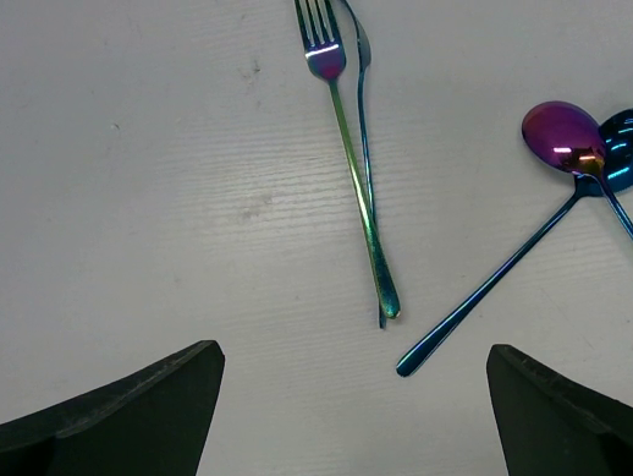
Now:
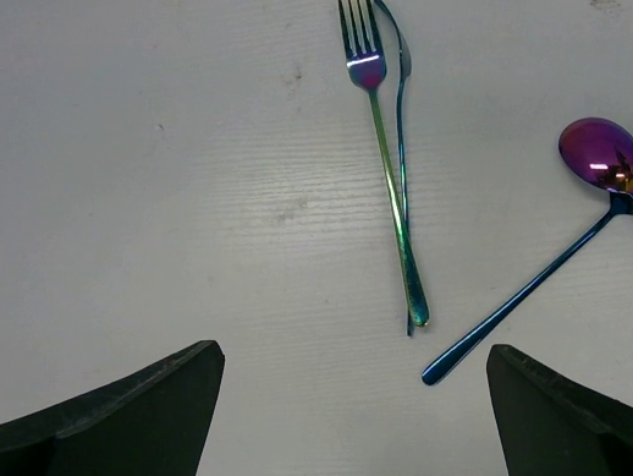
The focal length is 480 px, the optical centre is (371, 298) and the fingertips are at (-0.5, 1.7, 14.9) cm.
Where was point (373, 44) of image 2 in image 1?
[331, 34]
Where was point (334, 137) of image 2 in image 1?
[296, 130]
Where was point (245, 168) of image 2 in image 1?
[206, 165]
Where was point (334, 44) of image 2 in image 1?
[291, 35]
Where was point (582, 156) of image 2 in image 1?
[545, 140]
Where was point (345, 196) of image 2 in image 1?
[310, 190]
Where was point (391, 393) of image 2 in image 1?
[367, 387]
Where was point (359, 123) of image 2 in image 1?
[321, 115]
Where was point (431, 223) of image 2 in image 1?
[398, 213]
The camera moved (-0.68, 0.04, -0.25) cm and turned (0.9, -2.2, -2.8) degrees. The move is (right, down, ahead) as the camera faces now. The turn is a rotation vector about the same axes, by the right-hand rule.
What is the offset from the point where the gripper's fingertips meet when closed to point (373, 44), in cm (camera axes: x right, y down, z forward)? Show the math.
Same point in image 1: (331, 34)
Lens distortion: small
With the camera's turn undone = (331, 34) rotated by (-0.9, 2.2, 2.8) degrees = (362, 43)
Disparity in x = 362 - 373 = -11 px
Pixels from centre = 362 - 371 = -9 px
Depth = (focal length · move right - pixels from centre · move ahead) / disparity = (480 · (-0.68) - (-9) · (-0.25)) / (-11) = (-326.4 - 2.25) / (-11) = -328.65 / (-11) = 29.9 cm
Right of the camera = (x - centre x) · depth / focal length = (373 - 371) · 29.9 / 480 = 0.1 cm
Down from the camera = (y - centre y) · depth / focal length = (44 - 298) · 29.9 / 480 = -15.8 cm
Offset = (right, down, depth) - fingertips = (0.1, -15.8, 29.9) - (-0.5, 1.7, 14.9) = (0.6, -17.5, 15.0) cm
Is that point where the fingertips would close? no
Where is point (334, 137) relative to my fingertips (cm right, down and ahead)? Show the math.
Same point in image 1: (296, 130)
Lens distortion: small
With the camera's turn undone = (296, 130) rotated by (-0.9, 2.2, 2.8) degrees = (323, 136)
Disparity in x = 323 - 334 = -11 px
Pixels from centre = 323 - 371 = -48 px
Depth = (focal length · move right - pixels from centre · move ahead) / disparity = (480 · (-0.68) - (-48) · (-0.25)) / (-11) = (-326.4 - 12) / (-11) = -338.4 / (-11) = 30.8 cm
Right of the camera = (x - centre x) · depth / focal length = (334 - 371) · 30.8 / 480 = -2.4 cm
Down from the camera = (y - centre y) · depth / focal length = (137 - 298) · 30.8 / 480 = -10.3 cm
Offset = (right, down, depth) - fingertips = (-2.4, -10.3, 30.8) - (-0.5, 1.7, 14.9) = (-1.9, -12.0, 15.9) cm
Is that point where the fingertips would close? no
